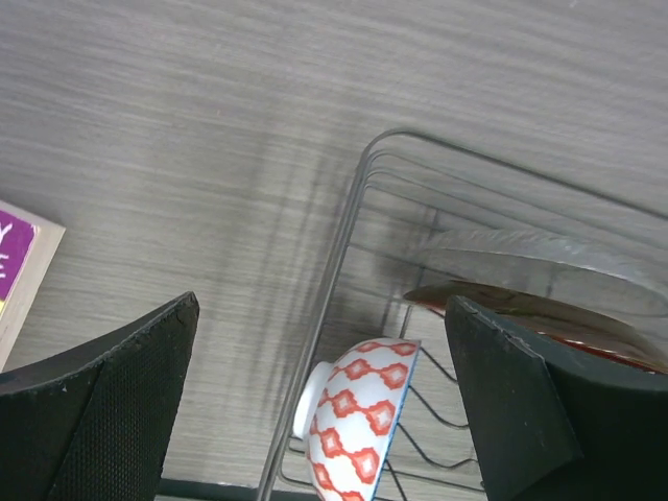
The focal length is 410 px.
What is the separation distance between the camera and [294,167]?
1.021 ft

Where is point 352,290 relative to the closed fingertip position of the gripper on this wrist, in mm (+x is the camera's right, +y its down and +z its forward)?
(17, 12, 174)

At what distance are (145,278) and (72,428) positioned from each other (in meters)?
0.246

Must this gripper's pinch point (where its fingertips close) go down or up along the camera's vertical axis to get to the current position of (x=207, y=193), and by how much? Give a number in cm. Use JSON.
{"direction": "up", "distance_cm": 6.2}

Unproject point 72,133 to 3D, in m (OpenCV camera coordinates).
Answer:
(-0.187, -0.085, 0.289)

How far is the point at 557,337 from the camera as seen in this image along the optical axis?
189 mm

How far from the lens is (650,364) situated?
18.8cm

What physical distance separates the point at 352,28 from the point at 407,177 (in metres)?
0.121

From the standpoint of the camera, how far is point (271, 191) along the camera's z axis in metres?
0.310

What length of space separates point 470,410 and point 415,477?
0.255 m

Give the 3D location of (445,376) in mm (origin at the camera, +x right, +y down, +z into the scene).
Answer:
(91, 102, 338)

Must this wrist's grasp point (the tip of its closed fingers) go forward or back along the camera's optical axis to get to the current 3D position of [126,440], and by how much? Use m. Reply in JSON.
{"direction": "back", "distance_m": 0.054}

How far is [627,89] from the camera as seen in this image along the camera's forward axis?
343 mm

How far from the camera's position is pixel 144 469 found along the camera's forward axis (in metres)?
0.104

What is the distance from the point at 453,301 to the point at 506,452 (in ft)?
0.176

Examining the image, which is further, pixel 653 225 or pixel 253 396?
pixel 653 225

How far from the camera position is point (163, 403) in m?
0.116

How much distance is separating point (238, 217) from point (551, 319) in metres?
0.217

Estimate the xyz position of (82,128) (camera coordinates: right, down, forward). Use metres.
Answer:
(-0.180, -0.088, 0.290)

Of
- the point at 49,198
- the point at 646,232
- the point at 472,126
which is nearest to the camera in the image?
the point at 49,198

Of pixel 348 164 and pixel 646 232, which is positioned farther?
pixel 646 232

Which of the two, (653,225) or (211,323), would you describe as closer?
(211,323)

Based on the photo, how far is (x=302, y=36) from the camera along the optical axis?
0.305m

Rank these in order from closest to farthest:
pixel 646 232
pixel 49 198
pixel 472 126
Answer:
pixel 49 198, pixel 472 126, pixel 646 232

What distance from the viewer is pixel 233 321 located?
0.313 metres

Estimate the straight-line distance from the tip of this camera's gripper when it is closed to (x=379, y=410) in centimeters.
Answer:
8.7

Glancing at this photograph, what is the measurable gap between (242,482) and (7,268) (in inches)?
9.01
